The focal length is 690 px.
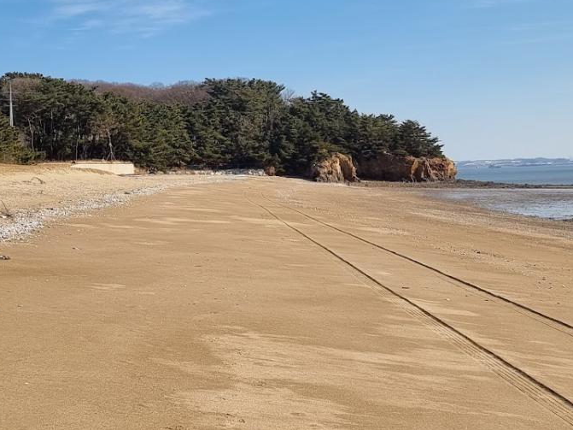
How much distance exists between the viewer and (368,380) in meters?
5.53

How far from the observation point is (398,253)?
48.5 ft

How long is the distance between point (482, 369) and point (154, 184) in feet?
134

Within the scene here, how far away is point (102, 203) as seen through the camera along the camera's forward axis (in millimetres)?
23619

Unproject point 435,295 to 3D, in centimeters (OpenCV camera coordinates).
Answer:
(209, 112, 971)

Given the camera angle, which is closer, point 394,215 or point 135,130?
point 394,215

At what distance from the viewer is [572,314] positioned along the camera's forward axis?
29.9 ft

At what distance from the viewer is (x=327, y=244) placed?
15.5 meters

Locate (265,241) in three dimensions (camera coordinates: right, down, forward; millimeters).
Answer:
(-464, 575, 15076)

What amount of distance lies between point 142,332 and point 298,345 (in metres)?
1.45

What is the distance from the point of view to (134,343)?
602cm

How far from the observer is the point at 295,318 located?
7606 mm

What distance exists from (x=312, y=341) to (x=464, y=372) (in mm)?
1466

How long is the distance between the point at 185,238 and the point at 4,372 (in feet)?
30.6

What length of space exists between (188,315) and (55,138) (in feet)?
229

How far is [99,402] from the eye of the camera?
451cm

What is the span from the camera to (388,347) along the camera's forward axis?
6.64m

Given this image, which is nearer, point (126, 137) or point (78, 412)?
point (78, 412)

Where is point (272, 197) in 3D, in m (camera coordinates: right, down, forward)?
(-0.75, -0.94, 38.24)

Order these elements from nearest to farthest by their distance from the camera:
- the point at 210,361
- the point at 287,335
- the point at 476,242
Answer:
the point at 210,361 < the point at 287,335 < the point at 476,242

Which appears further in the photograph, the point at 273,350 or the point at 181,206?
the point at 181,206

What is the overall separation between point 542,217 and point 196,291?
3050cm

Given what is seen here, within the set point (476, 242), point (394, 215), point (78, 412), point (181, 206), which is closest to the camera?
point (78, 412)
